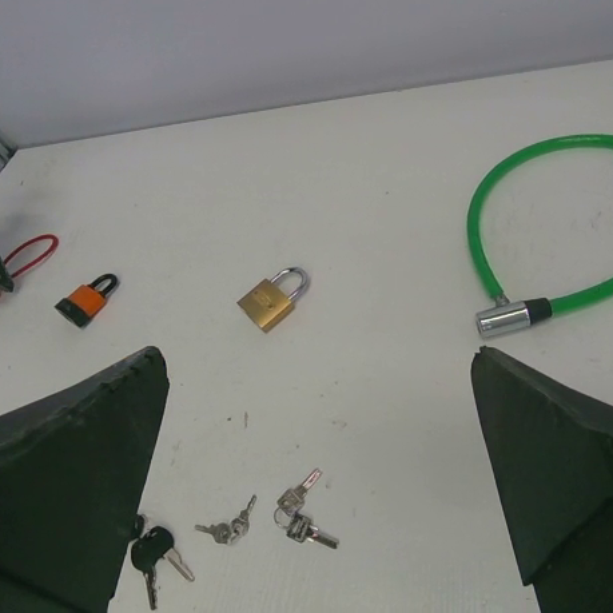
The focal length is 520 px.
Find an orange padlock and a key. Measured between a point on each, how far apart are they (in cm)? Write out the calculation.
Orange padlock: pixel (87, 299), depth ≈ 58.5 cm
Key: pixel (301, 532), depth ≈ 38.1 cm
Difference across the image ≈ 30.3 cm
Depth difference = 58.5 − 38.1 = 20.4 cm
Straight-line distance = √(difference across the image² + depth difference²) = √(30.3² + 20.4²) = 36.5 cm
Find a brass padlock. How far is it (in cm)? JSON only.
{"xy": [265, 302], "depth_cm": 50.8}
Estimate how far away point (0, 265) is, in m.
0.641
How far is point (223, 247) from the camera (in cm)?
59.7
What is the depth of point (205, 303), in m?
0.553
